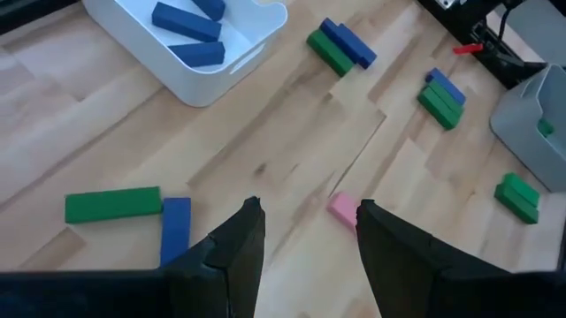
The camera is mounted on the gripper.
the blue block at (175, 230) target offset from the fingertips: left: 11 cm, down: 9 cm and forward: 13 cm
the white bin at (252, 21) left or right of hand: left
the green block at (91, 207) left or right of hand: left
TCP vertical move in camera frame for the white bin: up
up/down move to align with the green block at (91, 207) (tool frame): down: 7 cm
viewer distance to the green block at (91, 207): 25 cm
